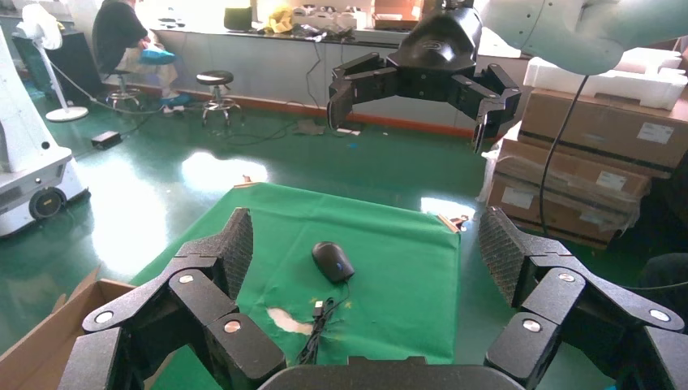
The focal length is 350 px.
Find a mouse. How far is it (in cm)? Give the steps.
Position in the image: (333, 261)
Edges: (320, 270), (345, 253)
Span in the image = √((345 - 320)² + (270 - 253)²) = 30 px
Physical span ≈ 5.8 cm
Distance = focal length · physical span / span in the image = 350 · 5.8 / 30 = 67.7 cm
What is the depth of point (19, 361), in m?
0.502
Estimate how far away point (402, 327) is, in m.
0.598
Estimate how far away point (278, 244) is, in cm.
76.1
